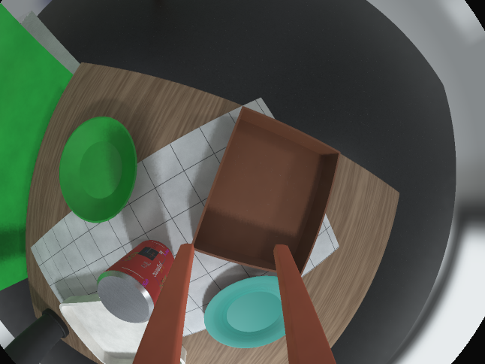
- Estimate how far point (111,209) lies from the can near (135,281) in the physical scene. Round it.
- That's roughly 5 inches.
- How far does the plate near (246,313) lie from the point of view of this shot? Round it.
- The camera is 10 inches from the plate near (246,313).
- Seen from the camera, which is farther off, point (381,309) or the tray near (267,194)?
- Point (381,309) is farther.
- The can near (135,281) and point (183,32): which of them is farther from the lens?
- point (183,32)
- Looking at this photo, what's the depth of point (111,209)? Round it.
- It's roughly 8 inches from the lens.
- How far into the scene is point (326,99), counting from the camera? Round it.
- It's roughly 47 inches from the lens.
